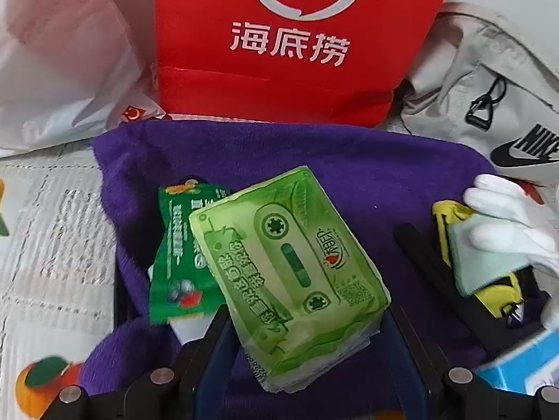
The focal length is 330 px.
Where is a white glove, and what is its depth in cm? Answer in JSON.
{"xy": [523, 231], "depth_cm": 19.6}
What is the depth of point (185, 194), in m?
0.217
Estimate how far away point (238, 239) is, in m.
0.114
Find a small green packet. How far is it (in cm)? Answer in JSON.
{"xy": [305, 293], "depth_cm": 11.1}
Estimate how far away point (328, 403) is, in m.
0.157
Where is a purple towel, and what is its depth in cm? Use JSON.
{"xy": [382, 180], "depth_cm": 29.9}
